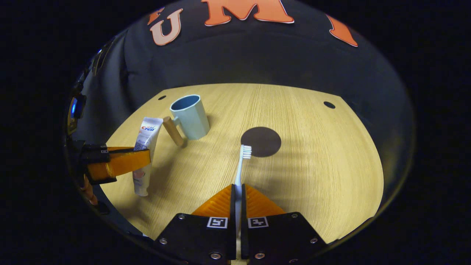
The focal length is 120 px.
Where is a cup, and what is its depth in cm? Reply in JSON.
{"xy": [187, 109], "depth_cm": 20.8}
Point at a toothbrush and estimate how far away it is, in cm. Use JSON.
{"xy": [245, 148], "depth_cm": 17.1}
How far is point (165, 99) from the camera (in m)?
0.48
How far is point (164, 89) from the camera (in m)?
0.56
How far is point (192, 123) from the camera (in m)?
0.23
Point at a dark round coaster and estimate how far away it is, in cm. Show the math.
Location: (260, 137)
Edge pixels: (241, 141), (280, 141)
Apparent size = 280 - 241 = 39 px
True size ≈ 8.6 cm
Distance = focal length · true size / apparent size = 120 · 8.6 / 39 = 26.5 cm
